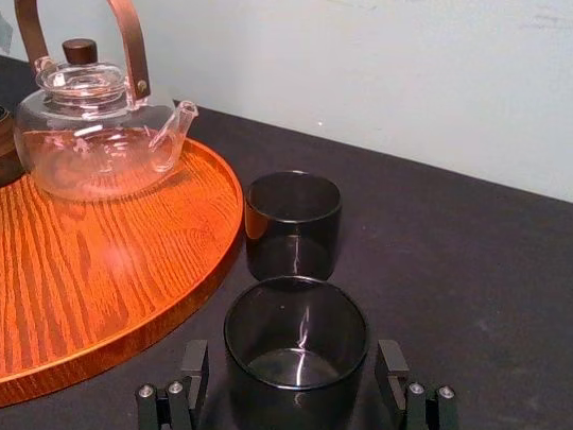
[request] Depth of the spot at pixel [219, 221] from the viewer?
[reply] 35.2 centimeters
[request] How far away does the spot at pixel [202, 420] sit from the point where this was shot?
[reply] 20.7 centimeters
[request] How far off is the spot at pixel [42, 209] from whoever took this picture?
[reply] 35.8 centimeters
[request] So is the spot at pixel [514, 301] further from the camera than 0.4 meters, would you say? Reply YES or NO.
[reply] NO
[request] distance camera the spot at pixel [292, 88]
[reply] 51.0 centimeters
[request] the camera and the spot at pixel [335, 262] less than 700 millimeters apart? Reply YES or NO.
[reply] YES
